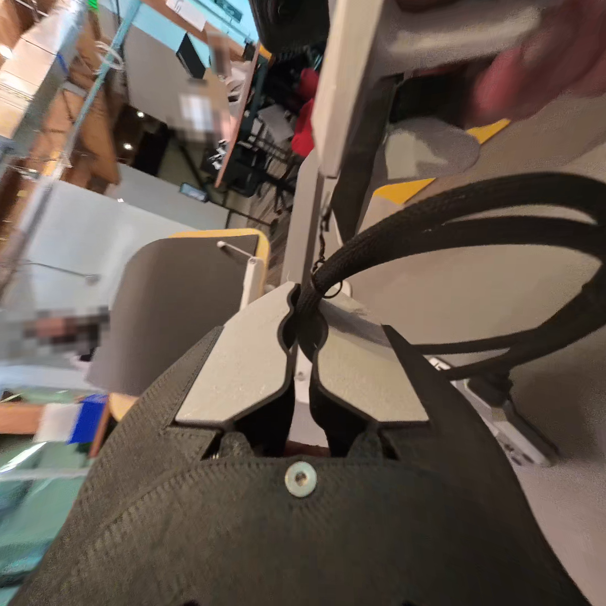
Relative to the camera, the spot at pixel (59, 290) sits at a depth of 3641mm.
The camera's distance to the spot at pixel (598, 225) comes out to 69mm.
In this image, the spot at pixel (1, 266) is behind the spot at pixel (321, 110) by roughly 3134mm.
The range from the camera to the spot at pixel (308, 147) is 2586mm.
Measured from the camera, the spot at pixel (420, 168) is 119mm away.
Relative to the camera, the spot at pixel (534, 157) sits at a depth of 249mm.
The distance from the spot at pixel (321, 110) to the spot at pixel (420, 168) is 61mm.
